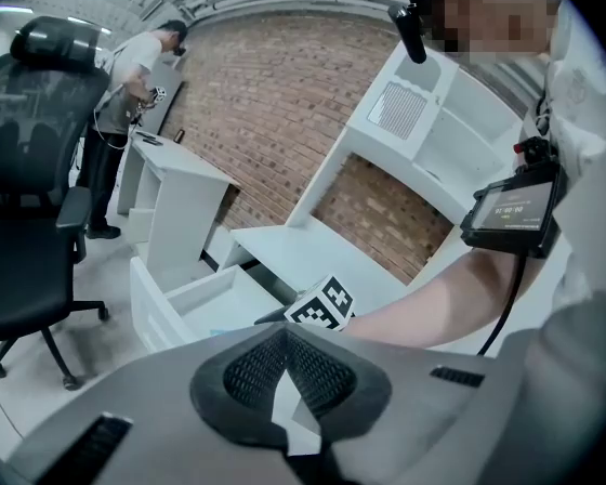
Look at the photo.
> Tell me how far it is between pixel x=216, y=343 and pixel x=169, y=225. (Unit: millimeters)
1025 millimeters
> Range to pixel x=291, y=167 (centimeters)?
100.4 centimeters
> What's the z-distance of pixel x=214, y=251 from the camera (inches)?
48.8 inches
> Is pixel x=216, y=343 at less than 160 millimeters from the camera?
yes
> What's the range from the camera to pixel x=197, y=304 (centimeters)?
36.4 centimeters
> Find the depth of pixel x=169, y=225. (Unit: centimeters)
77.1 centimeters
